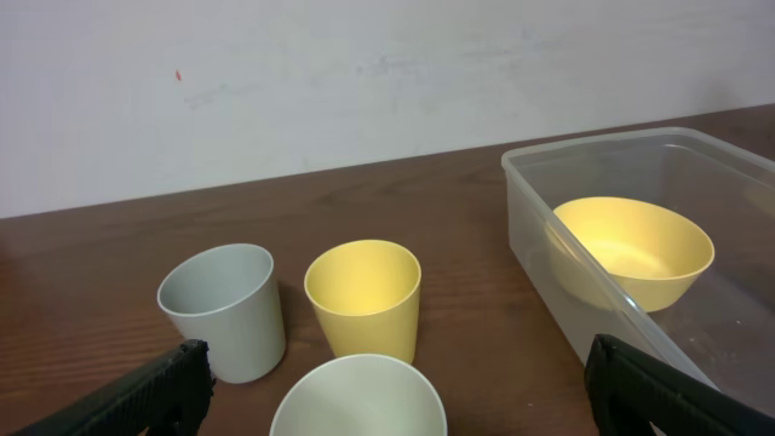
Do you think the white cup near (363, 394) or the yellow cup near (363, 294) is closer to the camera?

white cup

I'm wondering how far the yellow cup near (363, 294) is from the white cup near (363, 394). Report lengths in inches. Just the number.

3.9

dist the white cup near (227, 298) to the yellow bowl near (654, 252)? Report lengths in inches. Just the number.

14.3

